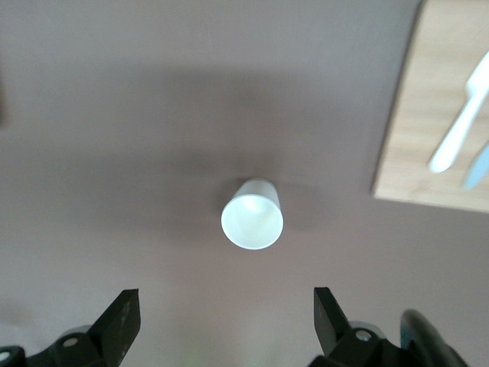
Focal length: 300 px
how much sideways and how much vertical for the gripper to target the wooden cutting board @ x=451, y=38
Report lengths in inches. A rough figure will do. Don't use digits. nine inches right, eight inches up
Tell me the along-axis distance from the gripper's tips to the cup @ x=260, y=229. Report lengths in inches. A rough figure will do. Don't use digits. nine inches
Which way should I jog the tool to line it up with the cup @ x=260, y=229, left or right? right
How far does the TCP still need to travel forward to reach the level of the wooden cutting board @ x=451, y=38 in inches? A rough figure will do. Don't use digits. seven inches
